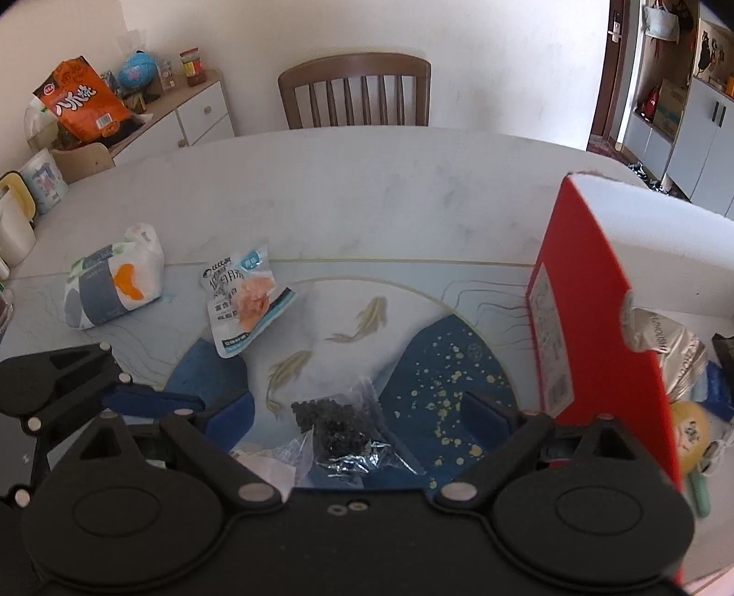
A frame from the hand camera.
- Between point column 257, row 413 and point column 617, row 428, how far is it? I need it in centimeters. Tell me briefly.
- About 19.2 cm.
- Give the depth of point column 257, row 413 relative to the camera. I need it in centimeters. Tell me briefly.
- I'd say 19.9 cm.
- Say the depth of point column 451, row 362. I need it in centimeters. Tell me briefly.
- Roughly 21.5 cm from the viewpoint.
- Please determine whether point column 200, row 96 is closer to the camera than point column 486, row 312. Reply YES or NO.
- NO.
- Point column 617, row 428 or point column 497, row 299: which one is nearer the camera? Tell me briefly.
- Point column 617, row 428 is closer.
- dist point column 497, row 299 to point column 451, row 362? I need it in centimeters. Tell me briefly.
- The distance is about 6.8 cm.
